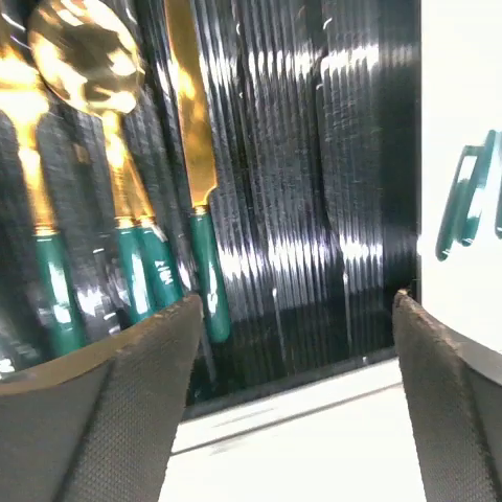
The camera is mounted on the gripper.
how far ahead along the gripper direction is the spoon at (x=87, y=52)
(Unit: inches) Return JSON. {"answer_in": 3.6}
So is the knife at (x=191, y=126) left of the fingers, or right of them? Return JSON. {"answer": "left"}
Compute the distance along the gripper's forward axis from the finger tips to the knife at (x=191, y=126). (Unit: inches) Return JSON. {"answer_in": 4.1}
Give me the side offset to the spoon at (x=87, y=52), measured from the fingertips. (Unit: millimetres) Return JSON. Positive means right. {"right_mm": -89}
